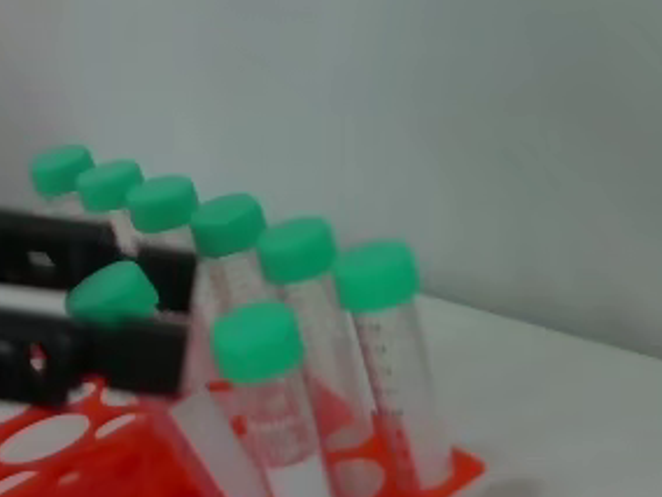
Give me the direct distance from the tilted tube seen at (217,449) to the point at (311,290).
Straight line: 4.8 cm.
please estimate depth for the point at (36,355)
Looks like 33.8 cm.
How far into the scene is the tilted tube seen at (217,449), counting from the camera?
37.6 cm, roughly.
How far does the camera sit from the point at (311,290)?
It's about 38.2 cm away.
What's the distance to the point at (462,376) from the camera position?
It's 54.8 cm away.
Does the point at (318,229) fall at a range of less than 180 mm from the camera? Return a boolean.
false
